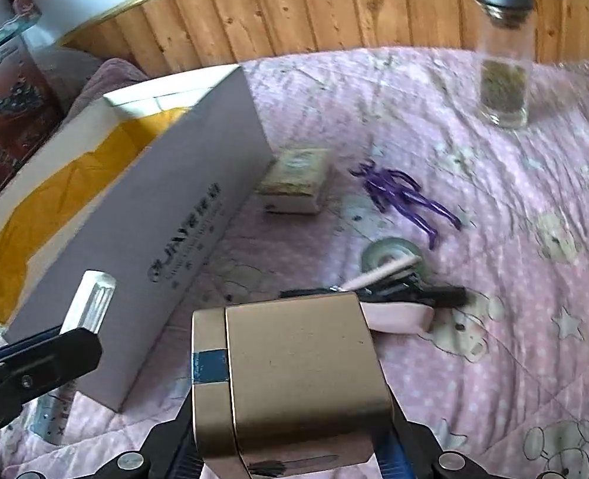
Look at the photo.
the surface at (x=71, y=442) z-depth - 8.6 inches
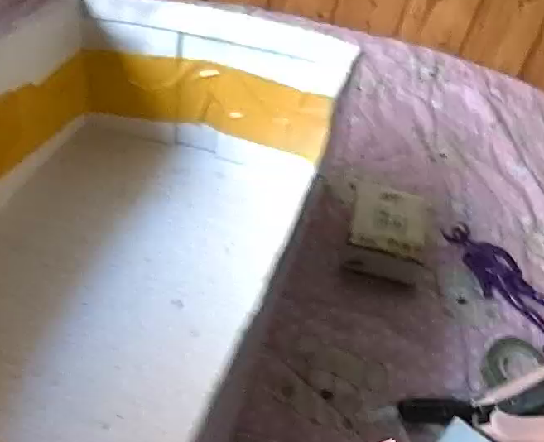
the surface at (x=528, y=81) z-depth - 25.6 inches
